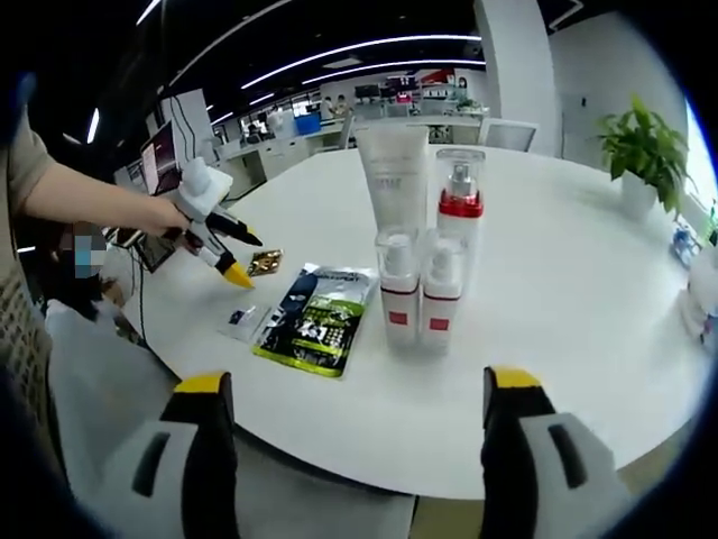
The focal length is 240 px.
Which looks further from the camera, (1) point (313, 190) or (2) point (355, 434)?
(1) point (313, 190)

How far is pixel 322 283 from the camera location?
31.7cm

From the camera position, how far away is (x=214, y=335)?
0.275m

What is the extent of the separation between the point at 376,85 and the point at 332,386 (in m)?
5.363

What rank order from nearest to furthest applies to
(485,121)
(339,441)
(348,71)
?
(339,441)
(485,121)
(348,71)

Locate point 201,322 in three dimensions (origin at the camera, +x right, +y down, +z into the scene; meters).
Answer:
(-0.239, 0.084, 0.298)

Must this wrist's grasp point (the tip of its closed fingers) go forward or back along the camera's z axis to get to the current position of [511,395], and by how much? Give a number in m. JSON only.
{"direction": "back", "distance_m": 0.061}

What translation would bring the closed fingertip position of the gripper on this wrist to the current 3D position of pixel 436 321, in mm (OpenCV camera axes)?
(50, -14, 45)

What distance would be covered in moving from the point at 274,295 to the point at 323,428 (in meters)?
0.201

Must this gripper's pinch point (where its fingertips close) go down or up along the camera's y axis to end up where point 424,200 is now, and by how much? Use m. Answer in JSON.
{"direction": "up", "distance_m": 0.112}

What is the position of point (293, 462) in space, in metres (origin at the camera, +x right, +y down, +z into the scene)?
(-0.054, 0.165, 0.144)

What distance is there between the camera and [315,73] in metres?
4.144

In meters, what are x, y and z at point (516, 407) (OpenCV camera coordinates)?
(0.057, 0.050, 0.060)

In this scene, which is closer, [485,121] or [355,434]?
[355,434]

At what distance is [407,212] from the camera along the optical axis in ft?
0.636

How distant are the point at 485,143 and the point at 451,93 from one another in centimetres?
431.1

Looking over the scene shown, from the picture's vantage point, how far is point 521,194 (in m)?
0.447

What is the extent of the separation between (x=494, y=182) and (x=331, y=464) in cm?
66.0

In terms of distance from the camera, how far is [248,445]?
6.20 inches

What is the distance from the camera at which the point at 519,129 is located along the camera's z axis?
830 mm

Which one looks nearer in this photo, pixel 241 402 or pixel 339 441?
pixel 339 441

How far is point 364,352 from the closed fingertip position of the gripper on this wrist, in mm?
103

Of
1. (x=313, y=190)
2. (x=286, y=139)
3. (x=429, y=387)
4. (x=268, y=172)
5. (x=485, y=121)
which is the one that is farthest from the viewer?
(x=268, y=172)

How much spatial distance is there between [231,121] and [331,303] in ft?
20.522

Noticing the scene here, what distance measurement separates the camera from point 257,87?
155.95 inches

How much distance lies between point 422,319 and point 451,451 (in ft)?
0.380

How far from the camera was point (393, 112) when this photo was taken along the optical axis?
351.6 centimetres
